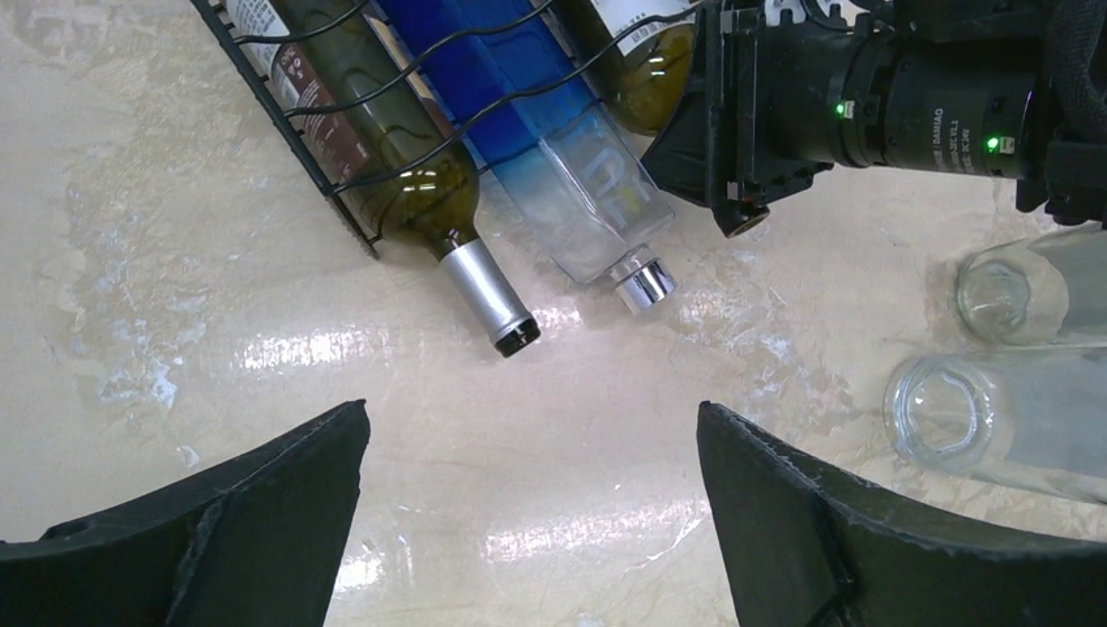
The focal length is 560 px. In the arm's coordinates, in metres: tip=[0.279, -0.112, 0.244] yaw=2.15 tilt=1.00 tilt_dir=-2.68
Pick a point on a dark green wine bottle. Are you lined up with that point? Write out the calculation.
Dark green wine bottle: pixel (328, 68)
Where the gripper would land, going straight down: (479, 404)
Offset right in the picture ≈ -0.091 m
Offset up in the picture ≈ 0.178 m
Picture right, in the arm's axes = (cos(yaw), sin(yaw)) = (cos(2.15), sin(2.15)) = (-0.547, 0.837)
Picture up, in the arm's axes = (-sin(yaw), cos(yaw)) = (-0.837, -0.547)
Move = offset right * picture right + offset up * picture up = -0.091 * (-0.547, 0.837) + 0.178 * (-0.837, -0.547) = (-0.099, -0.174) m
Target = tip + move = (0.279, -0.112) + (-0.099, -0.174) = (0.180, -0.286) m
Length of the move = sqrt((-0.099)^2 + (-0.174)^2) = 0.200 m
Lined up (within 0.02 m)? 0.200 >= 0.02, so no
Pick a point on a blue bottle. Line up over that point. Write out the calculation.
Blue bottle: pixel (551, 144)
Where the gripper would land, going straight down: (479, 404)
Offset right in the picture ≈ 0.033 m
Offset up in the picture ≈ 0.151 m
Picture right, in the arm's axes = (cos(yaw), sin(yaw)) = (cos(2.15), sin(2.15)) = (-0.547, 0.837)
Picture up, in the arm's axes = (-sin(yaw), cos(yaw)) = (-0.837, -0.547)
Move = offset right * picture right + offset up * picture up = 0.033 * (-0.547, 0.837) + 0.151 * (-0.837, -0.547) = (-0.144, -0.055) m
Target = tip + move = (0.279, -0.112) + (-0.144, -0.055) = (0.135, -0.167) m
Length of the move = sqrt((-0.144)^2 + (-0.055)^2) = 0.154 m
Lined up before moving (within 0.02 m)? 0.154 >= 0.02, so no
